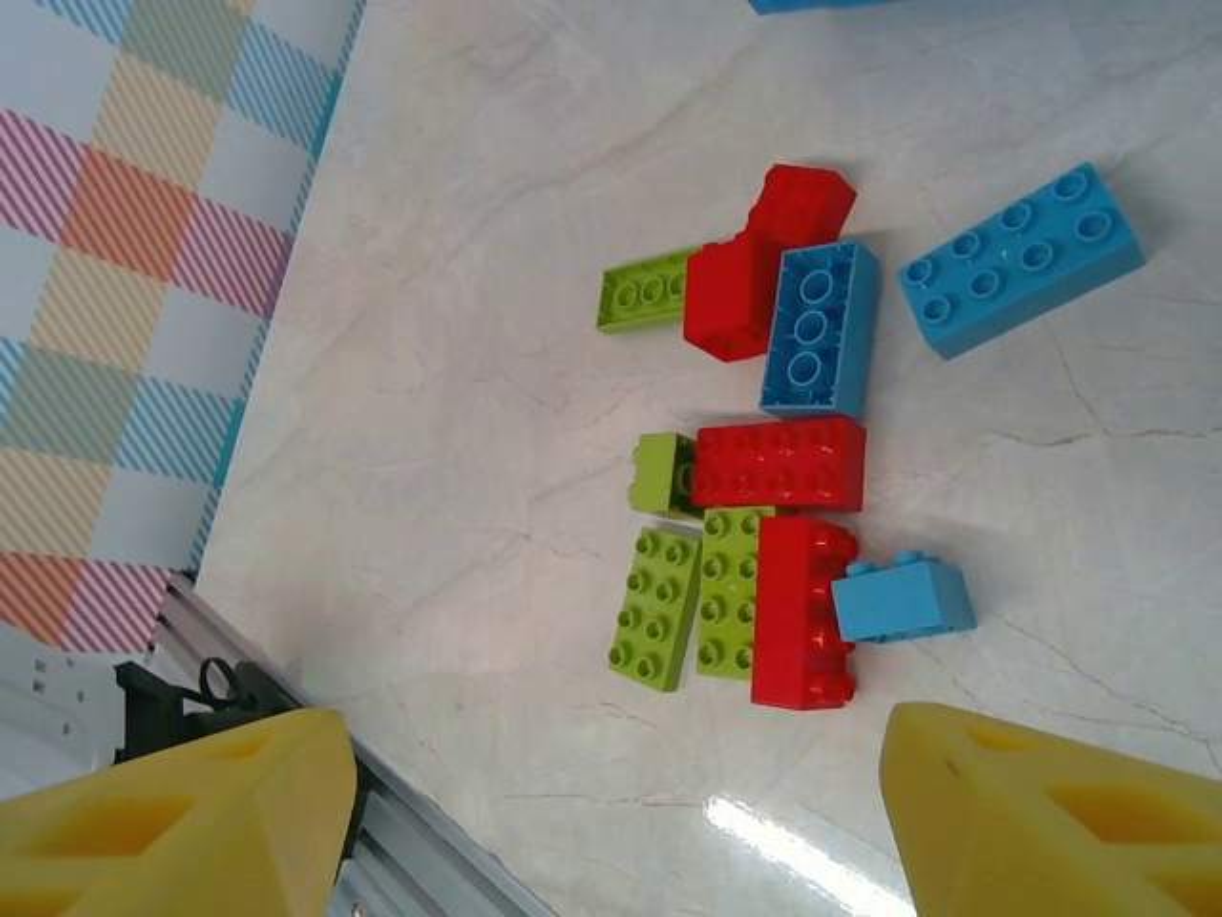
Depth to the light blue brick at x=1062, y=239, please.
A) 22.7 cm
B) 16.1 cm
A
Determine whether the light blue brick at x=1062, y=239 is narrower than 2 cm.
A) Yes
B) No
B
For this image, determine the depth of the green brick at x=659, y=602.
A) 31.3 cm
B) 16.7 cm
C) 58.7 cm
A
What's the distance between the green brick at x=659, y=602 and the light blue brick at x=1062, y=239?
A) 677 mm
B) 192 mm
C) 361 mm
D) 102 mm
B
